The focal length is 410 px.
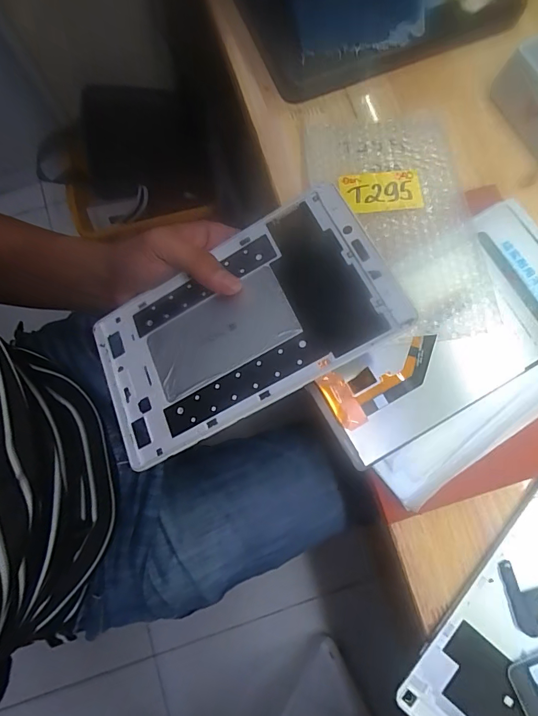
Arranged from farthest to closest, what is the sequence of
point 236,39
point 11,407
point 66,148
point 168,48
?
point 66,148
point 168,48
point 236,39
point 11,407

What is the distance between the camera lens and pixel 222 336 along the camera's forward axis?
27.7 centimetres

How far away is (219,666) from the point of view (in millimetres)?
917

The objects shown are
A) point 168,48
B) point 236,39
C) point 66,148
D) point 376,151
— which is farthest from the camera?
point 66,148

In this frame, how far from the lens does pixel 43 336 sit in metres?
0.50

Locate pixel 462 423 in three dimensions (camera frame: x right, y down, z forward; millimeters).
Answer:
(153, 51, 321)

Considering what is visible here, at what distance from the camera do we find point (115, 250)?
0.942 feet

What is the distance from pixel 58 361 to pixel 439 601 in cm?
44.2

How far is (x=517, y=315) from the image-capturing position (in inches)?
13.14

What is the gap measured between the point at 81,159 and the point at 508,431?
94.4cm

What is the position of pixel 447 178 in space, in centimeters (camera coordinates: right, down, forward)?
(16.1, -16.2, 36.7)

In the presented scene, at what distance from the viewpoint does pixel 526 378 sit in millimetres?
326

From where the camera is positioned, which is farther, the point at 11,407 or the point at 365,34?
the point at 365,34

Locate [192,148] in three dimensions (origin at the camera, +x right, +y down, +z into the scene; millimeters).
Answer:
(-159, -436, 845)

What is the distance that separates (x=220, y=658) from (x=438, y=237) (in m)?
1.01

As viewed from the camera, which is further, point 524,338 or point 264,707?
point 264,707

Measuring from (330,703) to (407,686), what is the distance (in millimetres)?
785

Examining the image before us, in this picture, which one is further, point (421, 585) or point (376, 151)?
point (376, 151)

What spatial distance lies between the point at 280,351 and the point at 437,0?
379mm

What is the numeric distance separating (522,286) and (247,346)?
0.25m

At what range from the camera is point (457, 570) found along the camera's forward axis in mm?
314

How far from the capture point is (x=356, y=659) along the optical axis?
0.91 m

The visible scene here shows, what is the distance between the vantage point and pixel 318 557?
981 mm
